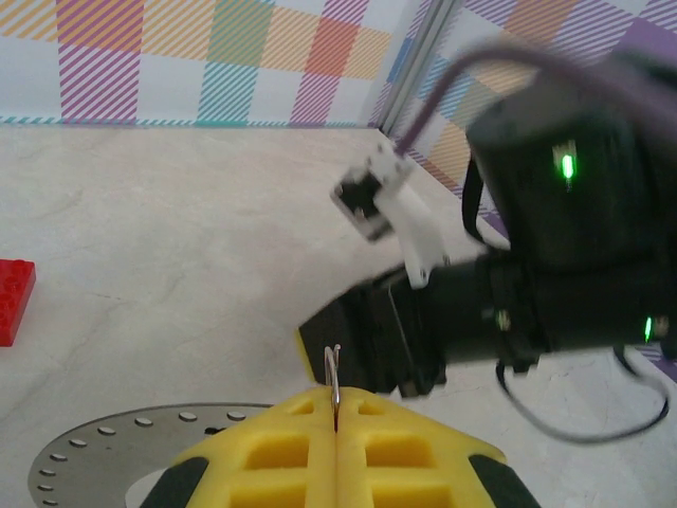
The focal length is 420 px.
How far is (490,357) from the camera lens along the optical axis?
206mm

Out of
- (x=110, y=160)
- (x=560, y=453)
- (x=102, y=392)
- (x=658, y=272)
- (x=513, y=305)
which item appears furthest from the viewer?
(x=110, y=160)

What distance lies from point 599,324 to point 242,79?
591mm

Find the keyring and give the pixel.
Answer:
[335,392]

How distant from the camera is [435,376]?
0.214 m

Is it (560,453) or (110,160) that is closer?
(560,453)

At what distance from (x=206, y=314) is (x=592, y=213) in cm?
29.9

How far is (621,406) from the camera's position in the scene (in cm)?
47.4

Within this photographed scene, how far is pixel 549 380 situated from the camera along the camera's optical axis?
462 millimetres

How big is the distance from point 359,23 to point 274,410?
739 mm

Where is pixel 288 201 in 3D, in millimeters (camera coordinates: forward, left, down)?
(531, 56, -69)

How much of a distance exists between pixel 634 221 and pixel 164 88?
56.8cm

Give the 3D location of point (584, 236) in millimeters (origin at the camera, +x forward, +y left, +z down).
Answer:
(152, -93, -7)

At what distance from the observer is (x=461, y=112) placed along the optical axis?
791mm

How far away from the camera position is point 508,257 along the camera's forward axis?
0.644 feet

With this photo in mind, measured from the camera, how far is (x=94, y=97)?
509 millimetres

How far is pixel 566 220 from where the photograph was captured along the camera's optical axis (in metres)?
0.151

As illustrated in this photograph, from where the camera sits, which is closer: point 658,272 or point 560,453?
point 658,272
